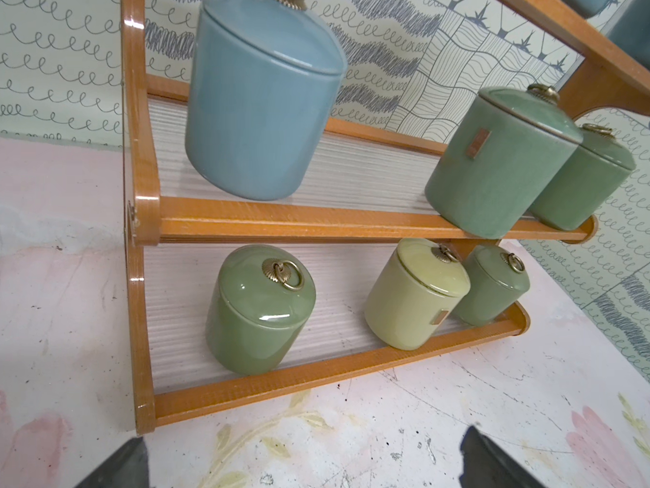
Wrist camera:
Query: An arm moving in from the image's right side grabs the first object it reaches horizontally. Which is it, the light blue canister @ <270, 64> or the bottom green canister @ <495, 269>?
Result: the bottom green canister
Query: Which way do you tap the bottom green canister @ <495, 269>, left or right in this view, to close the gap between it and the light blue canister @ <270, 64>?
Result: left
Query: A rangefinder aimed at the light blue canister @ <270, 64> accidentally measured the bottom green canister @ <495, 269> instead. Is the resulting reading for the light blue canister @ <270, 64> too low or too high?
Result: too high
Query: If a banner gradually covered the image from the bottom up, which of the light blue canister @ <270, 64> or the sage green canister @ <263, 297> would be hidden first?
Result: the sage green canister
